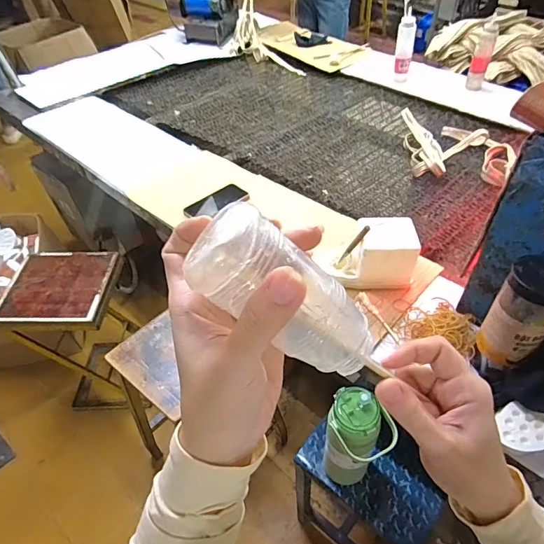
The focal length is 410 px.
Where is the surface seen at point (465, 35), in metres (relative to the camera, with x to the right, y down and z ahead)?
(0.781, -0.928, 1.702)

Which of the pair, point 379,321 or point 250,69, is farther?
point 250,69

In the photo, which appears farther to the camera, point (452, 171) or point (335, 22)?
point (335, 22)

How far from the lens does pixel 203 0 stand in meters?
1.821

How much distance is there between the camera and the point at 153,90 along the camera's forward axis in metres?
1.707

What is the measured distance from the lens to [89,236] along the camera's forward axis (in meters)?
1.762

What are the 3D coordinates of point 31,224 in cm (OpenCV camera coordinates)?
(-99.1, -18.2, 178.4)

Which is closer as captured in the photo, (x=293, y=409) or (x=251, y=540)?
(x=251, y=540)

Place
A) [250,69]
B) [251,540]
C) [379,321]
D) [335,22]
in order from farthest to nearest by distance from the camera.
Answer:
[335,22] > [250,69] > [251,540] > [379,321]

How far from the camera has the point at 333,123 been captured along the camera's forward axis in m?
1.432

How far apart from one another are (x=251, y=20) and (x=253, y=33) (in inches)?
2.04

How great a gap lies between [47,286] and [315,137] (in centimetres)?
96.3

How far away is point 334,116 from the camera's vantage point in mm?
1461

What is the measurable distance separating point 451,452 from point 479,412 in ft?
0.106

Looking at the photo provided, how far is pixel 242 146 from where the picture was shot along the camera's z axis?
4.363ft

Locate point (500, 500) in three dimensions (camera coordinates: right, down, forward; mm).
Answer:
(146, 146, 234)

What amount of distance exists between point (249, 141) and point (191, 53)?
0.773m

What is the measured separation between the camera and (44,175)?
1735mm

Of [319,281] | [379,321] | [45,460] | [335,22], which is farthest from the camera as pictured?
[335,22]

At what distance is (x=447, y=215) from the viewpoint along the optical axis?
1054 millimetres

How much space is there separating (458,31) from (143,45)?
1.310 m

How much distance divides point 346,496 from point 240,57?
182.5cm

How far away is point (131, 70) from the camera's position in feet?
5.706
